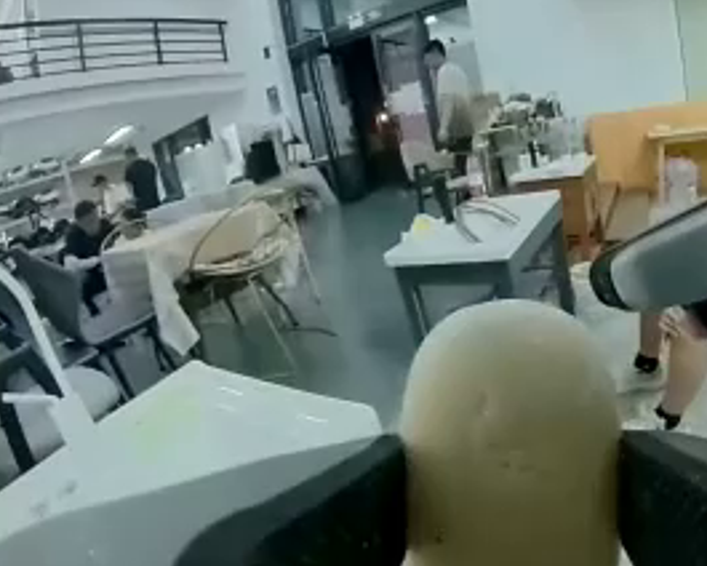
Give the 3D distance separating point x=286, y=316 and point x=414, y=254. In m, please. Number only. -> 1.21
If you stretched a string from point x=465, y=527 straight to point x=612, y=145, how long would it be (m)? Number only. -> 4.72
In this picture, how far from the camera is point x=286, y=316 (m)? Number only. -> 2.25
